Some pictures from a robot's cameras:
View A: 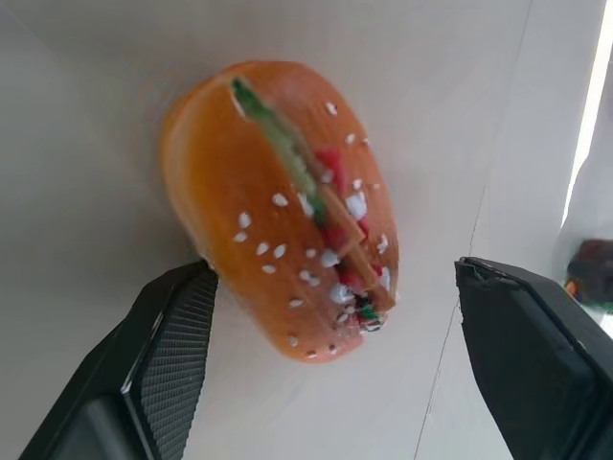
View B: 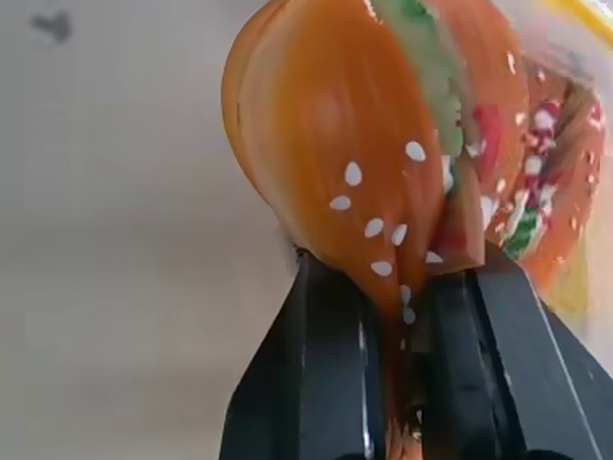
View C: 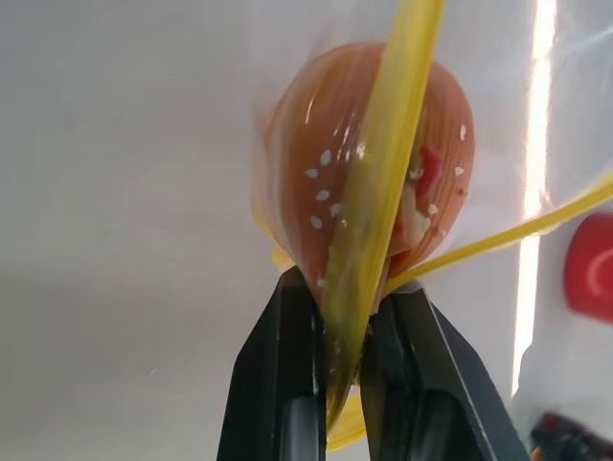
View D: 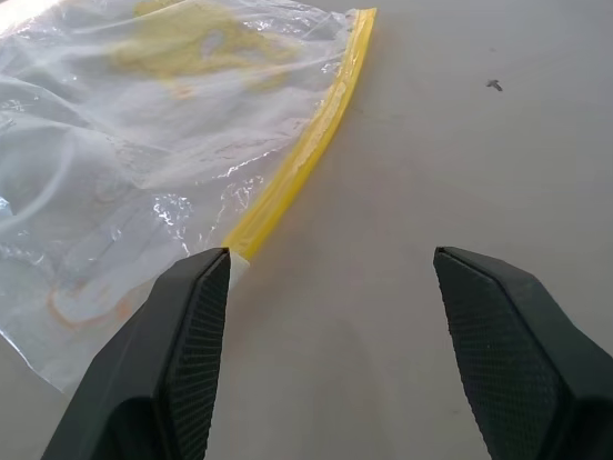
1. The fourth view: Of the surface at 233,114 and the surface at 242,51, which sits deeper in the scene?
the surface at 242,51
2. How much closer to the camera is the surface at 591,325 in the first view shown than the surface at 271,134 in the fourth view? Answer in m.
0.117 m
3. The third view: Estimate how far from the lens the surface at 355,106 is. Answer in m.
~0.064 m
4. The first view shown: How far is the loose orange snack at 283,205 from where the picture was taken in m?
~0.073 m
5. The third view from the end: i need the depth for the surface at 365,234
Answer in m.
~0.069 m
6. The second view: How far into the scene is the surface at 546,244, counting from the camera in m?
~0.119 m
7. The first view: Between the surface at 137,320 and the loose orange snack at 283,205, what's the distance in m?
~0.034 m
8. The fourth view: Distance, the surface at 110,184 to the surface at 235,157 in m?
~0.047 m
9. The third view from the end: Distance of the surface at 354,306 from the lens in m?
~0.070 m
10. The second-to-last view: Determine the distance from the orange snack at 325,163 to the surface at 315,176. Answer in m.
~0.003 m
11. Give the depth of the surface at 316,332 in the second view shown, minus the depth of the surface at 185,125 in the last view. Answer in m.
-0.118 m
